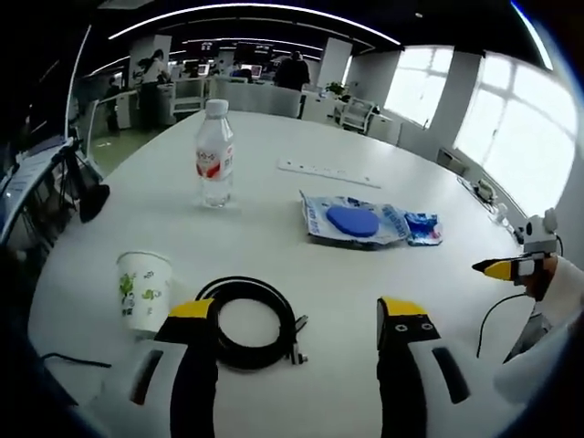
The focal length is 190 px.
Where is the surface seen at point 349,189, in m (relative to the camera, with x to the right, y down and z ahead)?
(0.126, -0.068, 0.457)

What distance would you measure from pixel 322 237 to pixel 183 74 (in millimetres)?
3091

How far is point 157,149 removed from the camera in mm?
427

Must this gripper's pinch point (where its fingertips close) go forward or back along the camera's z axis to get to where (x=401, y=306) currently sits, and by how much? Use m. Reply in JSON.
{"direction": "back", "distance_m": 0.033}

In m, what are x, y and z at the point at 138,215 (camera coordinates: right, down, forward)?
(-0.276, -0.003, 0.248)

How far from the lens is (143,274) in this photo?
0.432 ft

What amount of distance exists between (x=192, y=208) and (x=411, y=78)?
438.6 centimetres

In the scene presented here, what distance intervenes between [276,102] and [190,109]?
1915mm

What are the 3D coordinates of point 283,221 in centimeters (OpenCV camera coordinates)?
(-2.5, 0.7, 32.1)

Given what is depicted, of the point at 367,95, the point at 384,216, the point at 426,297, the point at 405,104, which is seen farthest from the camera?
the point at 367,95

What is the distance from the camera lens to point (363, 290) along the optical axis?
0.248 metres

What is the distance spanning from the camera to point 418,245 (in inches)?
13.90

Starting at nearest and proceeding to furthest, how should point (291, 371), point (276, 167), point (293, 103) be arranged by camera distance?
point (291, 371) → point (276, 167) → point (293, 103)

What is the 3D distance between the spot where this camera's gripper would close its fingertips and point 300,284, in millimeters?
121

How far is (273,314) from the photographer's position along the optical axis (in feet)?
0.648

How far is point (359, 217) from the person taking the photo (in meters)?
0.354

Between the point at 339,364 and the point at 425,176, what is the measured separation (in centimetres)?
88.0

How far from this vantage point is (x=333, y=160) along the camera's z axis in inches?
22.49

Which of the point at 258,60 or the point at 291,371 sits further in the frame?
the point at 258,60

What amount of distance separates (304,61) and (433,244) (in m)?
2.716

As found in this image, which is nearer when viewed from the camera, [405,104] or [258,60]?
[258,60]

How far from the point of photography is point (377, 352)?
0.587 feet

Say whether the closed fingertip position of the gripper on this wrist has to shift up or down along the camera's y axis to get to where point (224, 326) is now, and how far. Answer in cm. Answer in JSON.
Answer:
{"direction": "down", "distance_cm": 6.7}

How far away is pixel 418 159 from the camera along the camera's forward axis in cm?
98.0

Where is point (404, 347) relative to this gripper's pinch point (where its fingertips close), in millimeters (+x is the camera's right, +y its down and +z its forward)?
(46, 3, -68)

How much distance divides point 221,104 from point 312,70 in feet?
20.014

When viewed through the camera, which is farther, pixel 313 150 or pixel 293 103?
pixel 293 103
